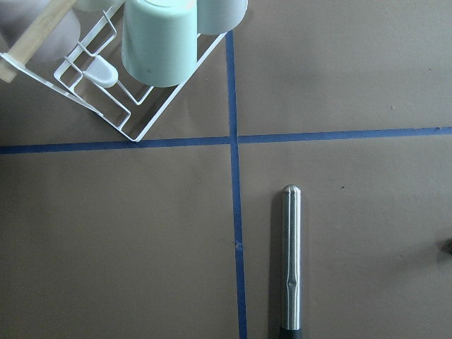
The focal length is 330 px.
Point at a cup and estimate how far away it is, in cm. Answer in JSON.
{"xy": [160, 27], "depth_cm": 27.0}
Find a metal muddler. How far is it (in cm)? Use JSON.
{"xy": [291, 272], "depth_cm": 39.9}
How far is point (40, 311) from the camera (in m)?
0.41
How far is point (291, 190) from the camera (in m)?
0.40
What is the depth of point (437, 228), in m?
0.42
